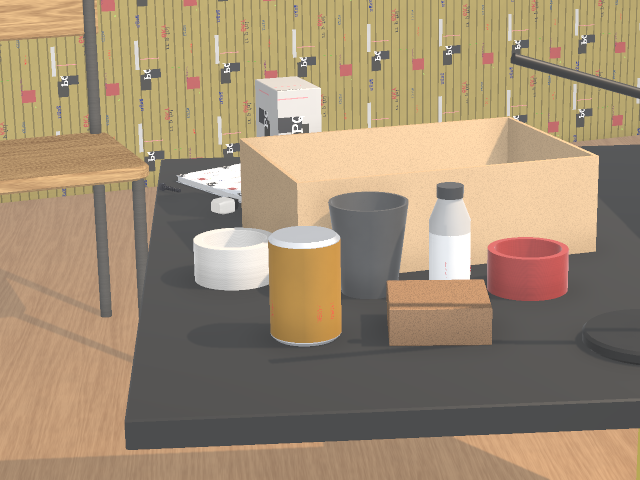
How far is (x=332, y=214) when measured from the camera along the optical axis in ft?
5.581

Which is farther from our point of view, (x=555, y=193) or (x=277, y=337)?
(x=555, y=193)

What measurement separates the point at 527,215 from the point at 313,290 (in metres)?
0.395

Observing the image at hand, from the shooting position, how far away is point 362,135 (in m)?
2.022

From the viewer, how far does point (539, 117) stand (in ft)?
18.132

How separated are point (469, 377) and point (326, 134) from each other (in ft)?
2.007

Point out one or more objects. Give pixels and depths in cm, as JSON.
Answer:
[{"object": "can", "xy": [305, 285], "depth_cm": 154.4}]

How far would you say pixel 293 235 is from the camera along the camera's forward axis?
156.4cm

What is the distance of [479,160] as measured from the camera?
2.083 metres

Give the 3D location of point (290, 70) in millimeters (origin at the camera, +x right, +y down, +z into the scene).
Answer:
(-99, -568, 5126)

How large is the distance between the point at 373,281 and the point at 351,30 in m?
3.548

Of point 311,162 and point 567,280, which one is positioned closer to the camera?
point 567,280

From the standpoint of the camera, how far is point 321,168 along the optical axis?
6.615ft

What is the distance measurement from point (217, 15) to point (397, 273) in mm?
3377

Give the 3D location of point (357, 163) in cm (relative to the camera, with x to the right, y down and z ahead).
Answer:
(5.0, -10.1, 203.0)

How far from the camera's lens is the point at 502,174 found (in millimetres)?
1813

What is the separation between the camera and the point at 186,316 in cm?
166.5

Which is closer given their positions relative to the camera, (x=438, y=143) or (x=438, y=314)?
(x=438, y=314)
